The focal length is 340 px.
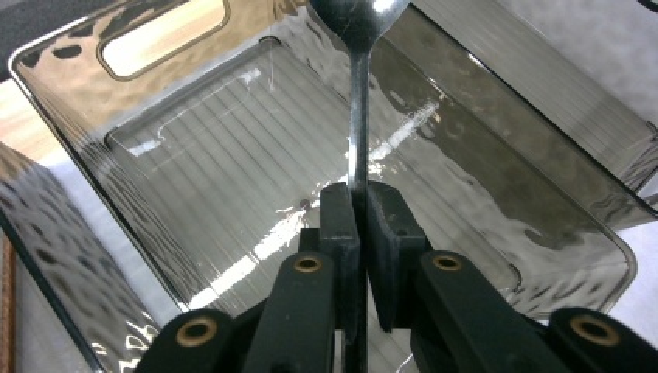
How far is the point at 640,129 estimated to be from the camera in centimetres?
26.1

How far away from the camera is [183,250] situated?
0.20 m

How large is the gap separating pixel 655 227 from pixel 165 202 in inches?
13.09

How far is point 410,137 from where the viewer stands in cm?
23.8

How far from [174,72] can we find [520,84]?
0.27 meters

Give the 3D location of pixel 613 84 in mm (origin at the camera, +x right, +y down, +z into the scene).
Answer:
(227, -81, 267)

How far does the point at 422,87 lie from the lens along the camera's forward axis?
0.680ft

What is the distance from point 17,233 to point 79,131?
8.0cm

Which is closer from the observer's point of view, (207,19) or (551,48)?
(207,19)

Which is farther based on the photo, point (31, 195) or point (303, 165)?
point (303, 165)

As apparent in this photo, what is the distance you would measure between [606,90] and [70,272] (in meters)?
0.38

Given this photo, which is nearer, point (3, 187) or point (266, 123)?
point (3, 187)

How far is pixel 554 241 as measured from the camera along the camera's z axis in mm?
174

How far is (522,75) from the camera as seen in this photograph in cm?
27.3

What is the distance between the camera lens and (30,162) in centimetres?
19.7

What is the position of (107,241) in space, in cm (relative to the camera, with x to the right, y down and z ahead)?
(-13.4, 3.3, 20.3)

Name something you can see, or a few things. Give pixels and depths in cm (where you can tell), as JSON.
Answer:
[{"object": "bin floor", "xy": [235, 156], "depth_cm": 23.1}, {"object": "spoon", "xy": [357, 94]}]

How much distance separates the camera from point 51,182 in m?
0.20
